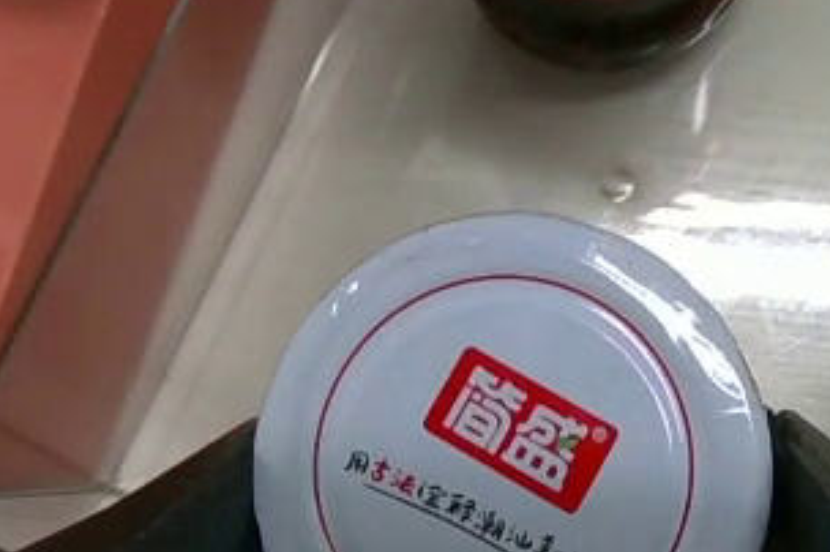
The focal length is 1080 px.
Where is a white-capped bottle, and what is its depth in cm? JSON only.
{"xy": [514, 468], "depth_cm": 12.4}
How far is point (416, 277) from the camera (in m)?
0.128
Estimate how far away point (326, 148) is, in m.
0.250
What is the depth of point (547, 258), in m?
0.128
